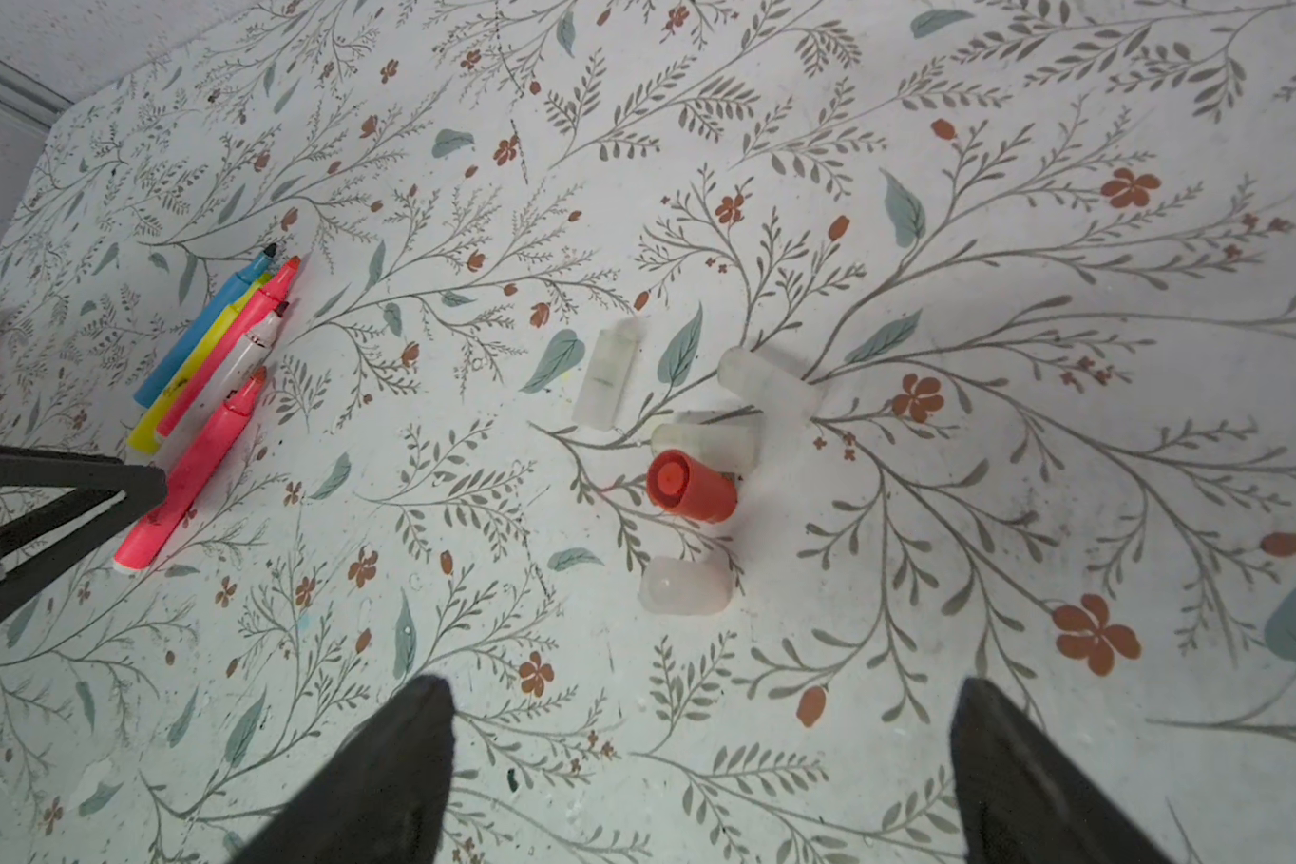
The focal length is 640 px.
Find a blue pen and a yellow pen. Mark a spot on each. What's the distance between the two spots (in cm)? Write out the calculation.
Blue pen: at (249, 274), depth ≈ 38.1 cm
Yellow pen: at (142, 440), depth ≈ 36.7 cm
Difference across the image ≈ 10.5 cm
Depth difference = 38.1 − 36.7 = 1.4 cm
Distance = √(difference across the image² + depth difference²) = √(10.5² + 1.4²) = 10.6 cm
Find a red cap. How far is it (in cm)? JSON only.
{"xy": [686, 488], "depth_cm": 19.1}
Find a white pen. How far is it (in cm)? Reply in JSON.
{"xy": [249, 353], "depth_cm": 35.4}
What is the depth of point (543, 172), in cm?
31.7
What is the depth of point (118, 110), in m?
0.587
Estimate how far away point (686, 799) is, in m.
0.197
